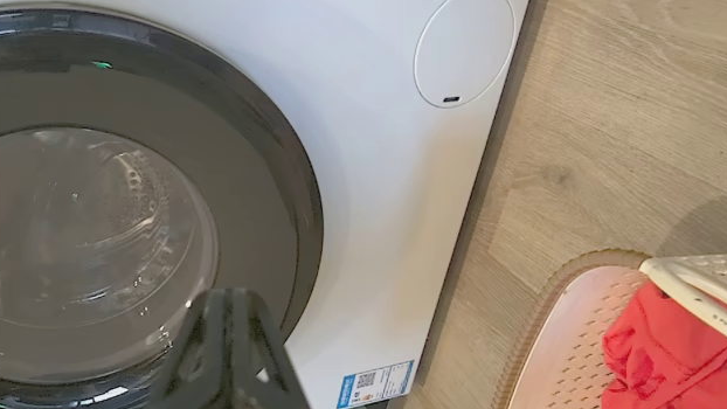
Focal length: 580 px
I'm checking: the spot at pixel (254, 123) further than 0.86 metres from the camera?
no

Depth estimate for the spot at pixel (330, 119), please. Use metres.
0.562 metres

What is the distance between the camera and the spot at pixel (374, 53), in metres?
0.552 metres

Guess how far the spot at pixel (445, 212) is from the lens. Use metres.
0.702 metres

